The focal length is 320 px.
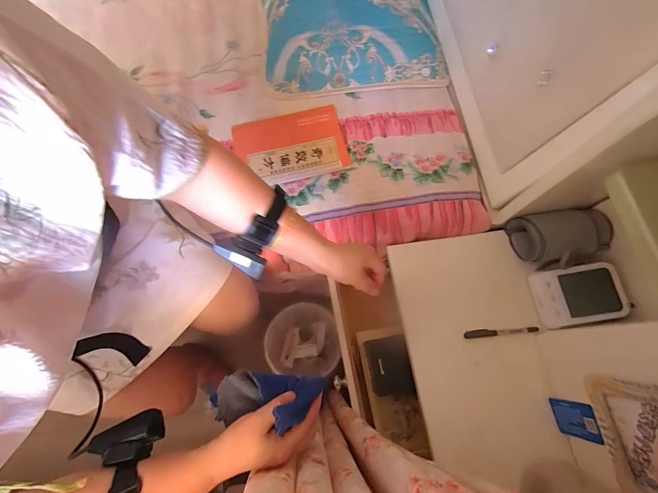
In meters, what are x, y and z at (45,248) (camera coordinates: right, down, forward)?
(-0.192, 0.001, 0.216)

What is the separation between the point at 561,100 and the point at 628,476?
0.520m

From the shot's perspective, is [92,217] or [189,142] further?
[189,142]

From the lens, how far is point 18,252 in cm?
20.0

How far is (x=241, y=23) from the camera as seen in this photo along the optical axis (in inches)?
30.28

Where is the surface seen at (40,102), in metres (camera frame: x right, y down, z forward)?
(-0.141, -0.071, 0.156)

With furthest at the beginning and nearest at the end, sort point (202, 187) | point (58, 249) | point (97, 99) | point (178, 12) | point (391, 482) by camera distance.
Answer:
point (178, 12) → point (202, 187) → point (391, 482) → point (58, 249) → point (97, 99)

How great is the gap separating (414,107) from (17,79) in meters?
0.662

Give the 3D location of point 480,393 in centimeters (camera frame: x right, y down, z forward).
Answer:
(27.3, 26.6, 57.7)

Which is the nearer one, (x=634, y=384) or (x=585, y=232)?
(x=634, y=384)

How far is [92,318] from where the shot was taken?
471mm

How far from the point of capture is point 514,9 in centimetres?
55.3

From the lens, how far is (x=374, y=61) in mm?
692

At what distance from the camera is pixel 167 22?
80.2 cm

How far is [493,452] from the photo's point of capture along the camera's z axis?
0.525 meters

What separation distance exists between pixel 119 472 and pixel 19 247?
252 mm

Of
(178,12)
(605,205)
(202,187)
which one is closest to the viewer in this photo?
(202,187)

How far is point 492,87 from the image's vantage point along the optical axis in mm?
591

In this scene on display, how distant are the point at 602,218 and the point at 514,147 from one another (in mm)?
203

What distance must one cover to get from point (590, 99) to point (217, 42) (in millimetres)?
763

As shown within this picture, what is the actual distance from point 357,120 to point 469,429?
62.6 centimetres

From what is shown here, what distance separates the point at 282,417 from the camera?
0.345 metres
